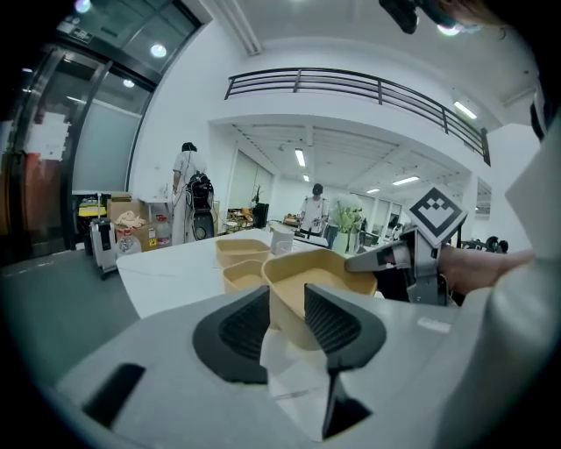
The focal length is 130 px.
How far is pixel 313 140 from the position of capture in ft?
9.540

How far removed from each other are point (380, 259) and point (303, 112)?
7.702 feet

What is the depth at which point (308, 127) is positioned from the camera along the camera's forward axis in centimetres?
221.6

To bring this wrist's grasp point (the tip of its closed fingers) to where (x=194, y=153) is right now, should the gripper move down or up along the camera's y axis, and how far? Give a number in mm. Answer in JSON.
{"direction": "up", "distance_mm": 926}

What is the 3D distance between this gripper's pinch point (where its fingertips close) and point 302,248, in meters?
0.526

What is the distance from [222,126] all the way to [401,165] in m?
4.590

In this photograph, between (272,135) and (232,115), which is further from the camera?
(272,135)

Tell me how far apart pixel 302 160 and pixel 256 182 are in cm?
219.8

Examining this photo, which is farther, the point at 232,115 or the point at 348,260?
the point at 232,115

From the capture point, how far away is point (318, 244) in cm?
185.9

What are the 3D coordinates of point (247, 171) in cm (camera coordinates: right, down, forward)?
(-126.8, -173.4, 431.6)

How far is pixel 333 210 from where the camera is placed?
0.553 meters

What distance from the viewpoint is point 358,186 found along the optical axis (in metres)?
5.266

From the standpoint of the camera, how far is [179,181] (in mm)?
1329

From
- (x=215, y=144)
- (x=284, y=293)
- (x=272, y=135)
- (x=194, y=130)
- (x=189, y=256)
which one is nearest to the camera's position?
(x=284, y=293)

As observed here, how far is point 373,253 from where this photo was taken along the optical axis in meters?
0.169

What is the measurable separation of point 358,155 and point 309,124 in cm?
179.0

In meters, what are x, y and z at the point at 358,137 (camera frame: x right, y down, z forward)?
(1.528, -1.752, 2.261)

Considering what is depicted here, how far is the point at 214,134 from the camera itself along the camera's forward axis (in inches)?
95.16

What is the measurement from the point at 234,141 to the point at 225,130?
43.6 centimetres

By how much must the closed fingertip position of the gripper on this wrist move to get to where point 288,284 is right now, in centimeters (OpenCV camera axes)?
(-0.1, 4.1, 7.7)

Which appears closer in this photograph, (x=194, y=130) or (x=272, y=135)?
(x=194, y=130)

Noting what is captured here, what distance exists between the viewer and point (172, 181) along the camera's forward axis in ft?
5.721

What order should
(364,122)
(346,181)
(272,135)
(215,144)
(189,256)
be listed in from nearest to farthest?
1. (189,256)
2. (364,122)
3. (215,144)
4. (272,135)
5. (346,181)

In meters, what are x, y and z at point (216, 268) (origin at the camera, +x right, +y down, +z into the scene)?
(-0.181, 0.127, 0.322)

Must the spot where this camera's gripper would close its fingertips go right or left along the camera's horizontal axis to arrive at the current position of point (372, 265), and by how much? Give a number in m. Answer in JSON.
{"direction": "right", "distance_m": 0.120}

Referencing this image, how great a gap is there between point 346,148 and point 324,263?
3.602 meters
